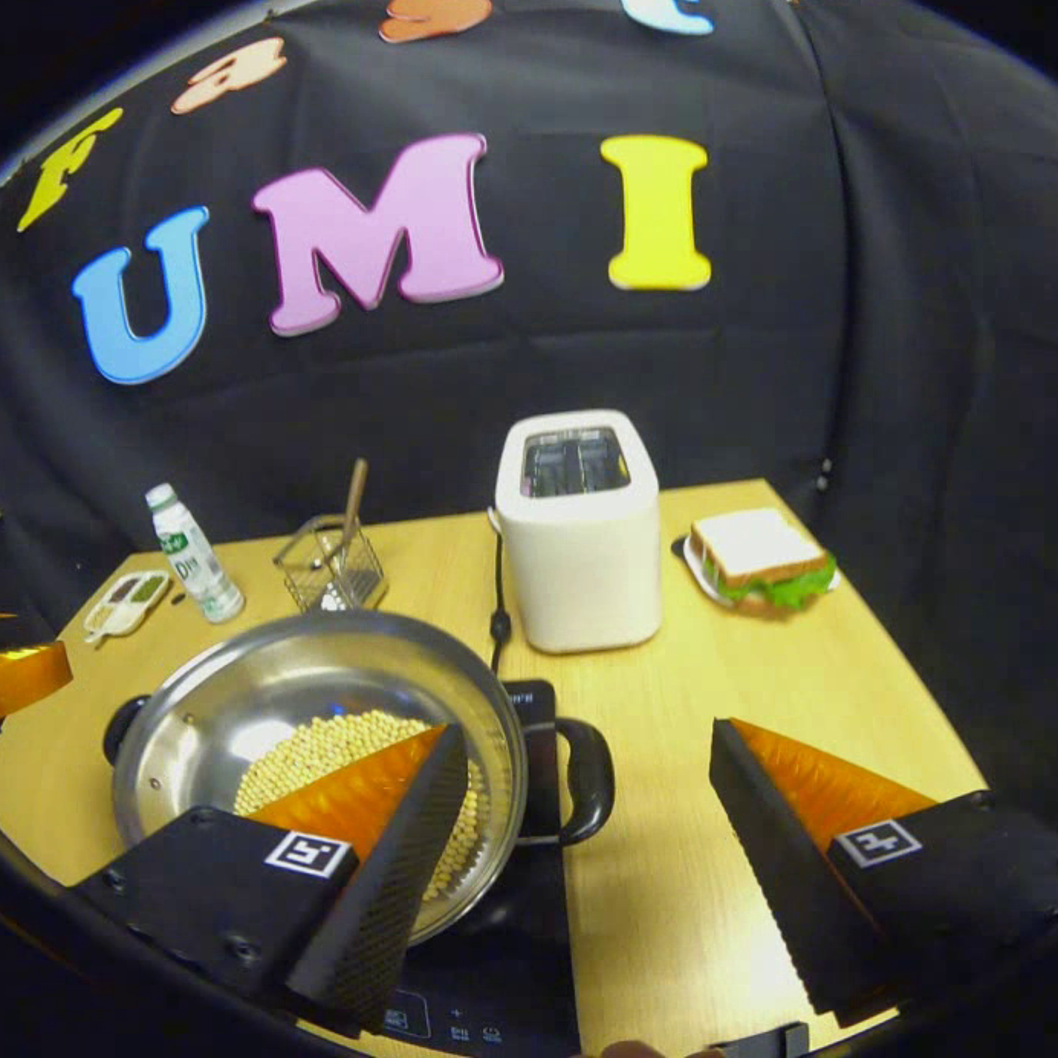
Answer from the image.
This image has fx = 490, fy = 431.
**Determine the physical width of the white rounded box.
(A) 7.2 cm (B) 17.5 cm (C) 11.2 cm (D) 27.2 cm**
(C) 11.2 cm

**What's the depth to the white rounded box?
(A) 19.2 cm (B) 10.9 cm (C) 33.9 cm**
(C) 33.9 cm

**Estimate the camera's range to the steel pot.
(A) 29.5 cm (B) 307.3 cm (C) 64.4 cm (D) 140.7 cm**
(A) 29.5 cm

